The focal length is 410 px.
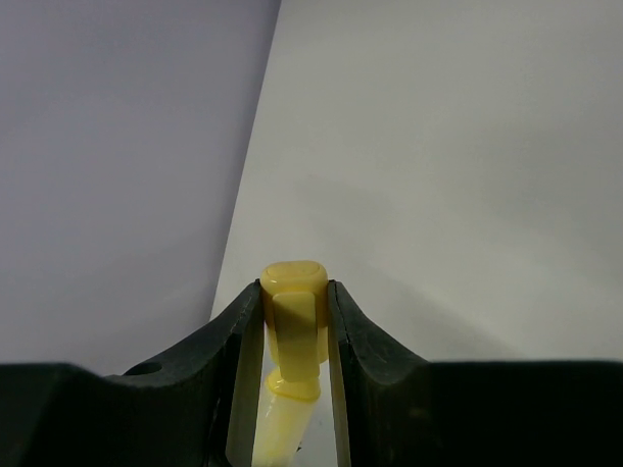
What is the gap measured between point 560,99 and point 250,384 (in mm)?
224

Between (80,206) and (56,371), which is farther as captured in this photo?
(80,206)

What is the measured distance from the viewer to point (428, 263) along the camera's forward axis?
0.940 ft

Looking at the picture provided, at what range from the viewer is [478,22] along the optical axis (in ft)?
0.905

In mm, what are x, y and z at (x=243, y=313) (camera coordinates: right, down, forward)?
(-19, 22, 110)

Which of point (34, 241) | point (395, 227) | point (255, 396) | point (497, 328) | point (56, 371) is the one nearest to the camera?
point (56, 371)

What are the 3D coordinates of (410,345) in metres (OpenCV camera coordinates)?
(0.071, 0.081, 0.291)

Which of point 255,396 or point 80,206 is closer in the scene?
point 255,396

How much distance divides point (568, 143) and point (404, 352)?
191mm

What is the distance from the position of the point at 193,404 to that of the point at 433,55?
31.8 centimetres

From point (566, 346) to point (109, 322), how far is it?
61.2 centimetres

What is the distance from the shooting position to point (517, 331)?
22.5 centimetres

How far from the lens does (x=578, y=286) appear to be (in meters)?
0.201

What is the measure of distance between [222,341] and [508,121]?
0.755ft

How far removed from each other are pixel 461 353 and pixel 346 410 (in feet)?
0.686

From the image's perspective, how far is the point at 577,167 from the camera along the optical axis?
20.9 cm

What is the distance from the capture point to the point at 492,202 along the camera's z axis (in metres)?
0.249

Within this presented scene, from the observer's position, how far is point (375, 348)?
8.6 centimetres

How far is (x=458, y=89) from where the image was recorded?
284 mm

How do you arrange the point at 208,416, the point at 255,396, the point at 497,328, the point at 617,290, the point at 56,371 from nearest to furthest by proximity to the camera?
the point at 56,371, the point at 208,416, the point at 255,396, the point at 617,290, the point at 497,328

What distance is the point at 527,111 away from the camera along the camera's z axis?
0.237 m

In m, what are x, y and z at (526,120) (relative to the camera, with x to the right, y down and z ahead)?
(0.127, -0.066, 0.237)

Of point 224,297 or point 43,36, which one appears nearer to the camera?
point 43,36
